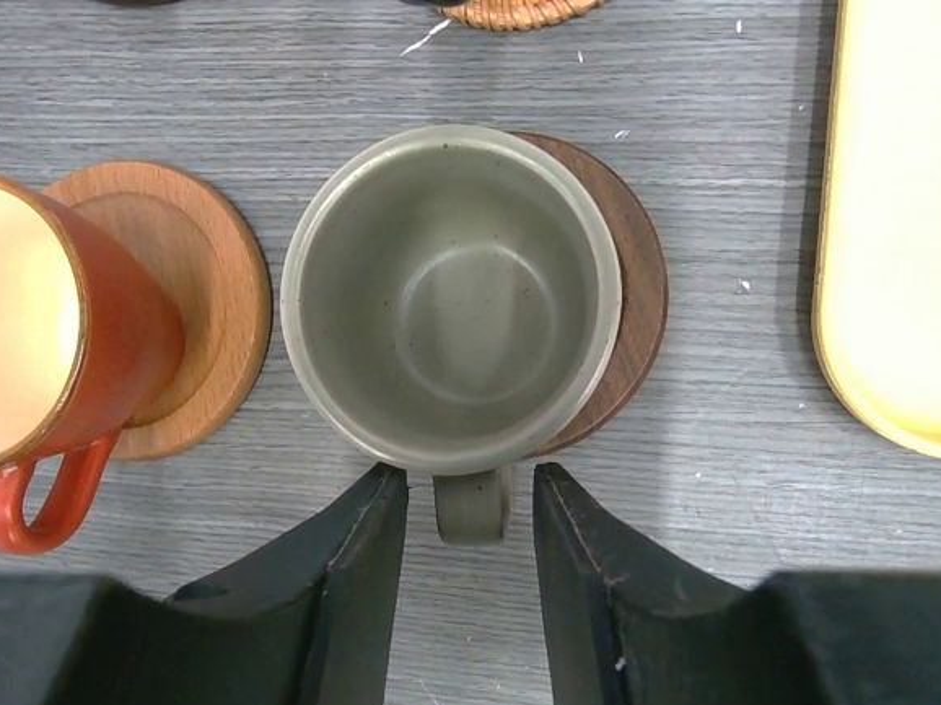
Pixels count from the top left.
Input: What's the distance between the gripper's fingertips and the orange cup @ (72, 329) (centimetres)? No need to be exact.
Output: 9 centimeters
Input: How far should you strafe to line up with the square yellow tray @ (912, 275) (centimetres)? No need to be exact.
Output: 11 centimeters to the right
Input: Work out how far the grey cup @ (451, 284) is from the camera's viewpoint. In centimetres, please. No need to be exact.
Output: 15 centimeters
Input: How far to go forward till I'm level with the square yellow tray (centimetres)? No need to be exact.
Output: 5 centimeters
